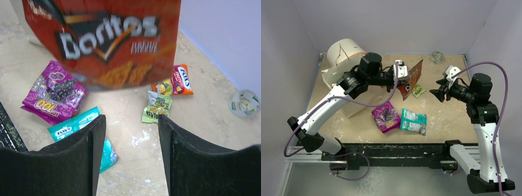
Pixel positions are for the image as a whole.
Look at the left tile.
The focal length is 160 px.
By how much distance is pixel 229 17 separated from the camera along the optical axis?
21.13 inches

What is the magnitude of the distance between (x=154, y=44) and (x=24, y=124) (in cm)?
42.8

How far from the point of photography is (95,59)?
8.20 inches

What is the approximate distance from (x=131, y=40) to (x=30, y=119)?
15.96 inches

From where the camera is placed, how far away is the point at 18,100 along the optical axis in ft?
1.516

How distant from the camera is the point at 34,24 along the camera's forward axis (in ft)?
0.541

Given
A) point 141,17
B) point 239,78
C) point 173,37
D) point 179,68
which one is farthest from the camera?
point 239,78

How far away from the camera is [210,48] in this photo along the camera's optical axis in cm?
64.6

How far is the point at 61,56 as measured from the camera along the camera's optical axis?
0.197 meters

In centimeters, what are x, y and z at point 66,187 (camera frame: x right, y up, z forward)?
(-2.8, -3.7, 6.7)

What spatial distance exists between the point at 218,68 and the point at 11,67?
74.4 centimetres

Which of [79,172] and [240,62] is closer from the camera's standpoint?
[79,172]

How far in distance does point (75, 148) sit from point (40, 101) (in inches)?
16.24

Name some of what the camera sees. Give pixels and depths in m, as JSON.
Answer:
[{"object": "orange-red packet", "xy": [180, 79], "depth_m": 0.547}]

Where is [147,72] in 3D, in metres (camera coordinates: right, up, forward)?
(0.023, 0.043, 0.251)

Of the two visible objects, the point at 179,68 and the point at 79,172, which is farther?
the point at 179,68

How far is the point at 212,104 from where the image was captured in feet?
1.895

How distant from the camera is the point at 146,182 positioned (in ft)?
1.441
